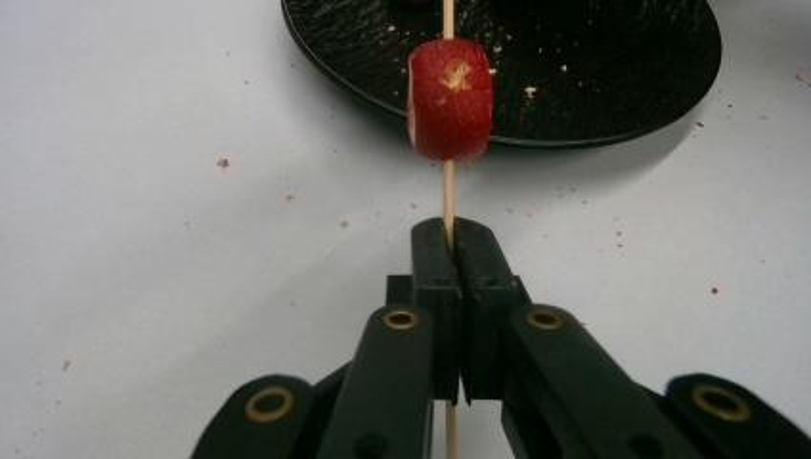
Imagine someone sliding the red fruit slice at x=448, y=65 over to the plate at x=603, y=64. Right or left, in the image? Right.
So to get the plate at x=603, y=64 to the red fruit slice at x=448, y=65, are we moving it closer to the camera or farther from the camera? Closer.
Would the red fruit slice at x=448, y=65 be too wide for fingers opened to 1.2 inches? No.
